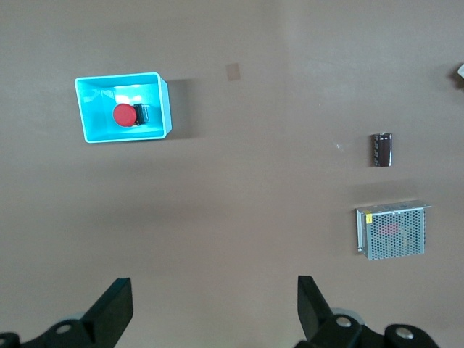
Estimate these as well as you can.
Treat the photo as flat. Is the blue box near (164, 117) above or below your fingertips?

above

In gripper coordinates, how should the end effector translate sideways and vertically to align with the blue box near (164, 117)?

0.109 metres left; 0.137 metres up

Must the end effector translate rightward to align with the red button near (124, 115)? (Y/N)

N

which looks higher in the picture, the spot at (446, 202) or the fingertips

the spot at (446, 202)

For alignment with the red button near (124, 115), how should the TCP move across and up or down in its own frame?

0.173 metres left; 0.138 metres up

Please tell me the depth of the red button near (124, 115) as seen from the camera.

0.465 metres

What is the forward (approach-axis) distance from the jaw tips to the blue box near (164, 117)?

0.328 metres

